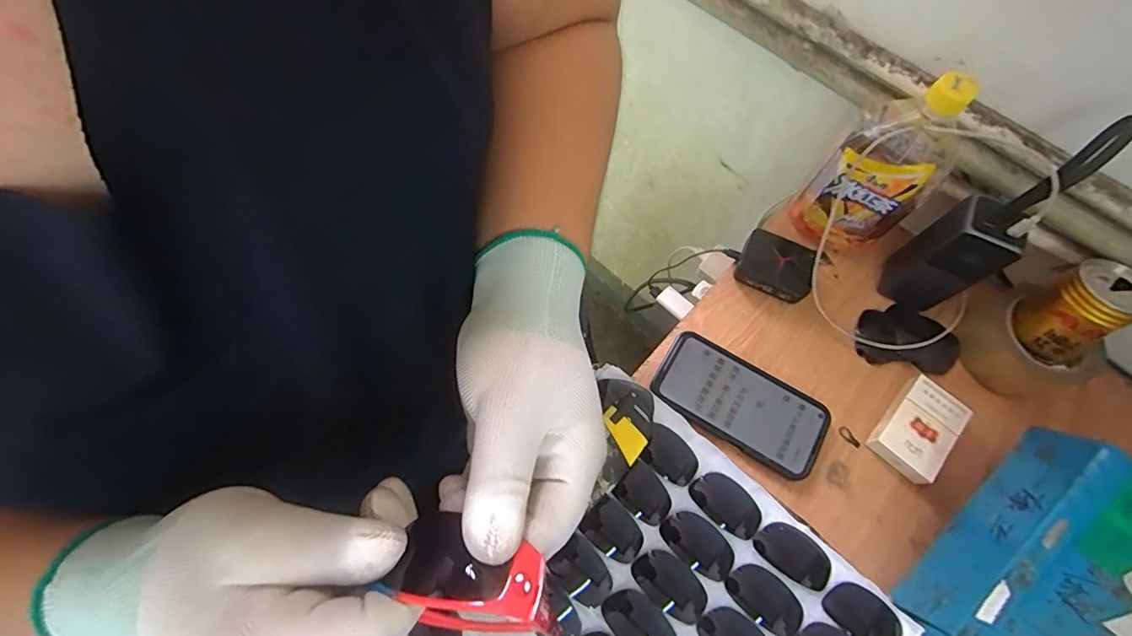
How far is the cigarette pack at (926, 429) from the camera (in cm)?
48.3
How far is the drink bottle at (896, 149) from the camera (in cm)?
47.3
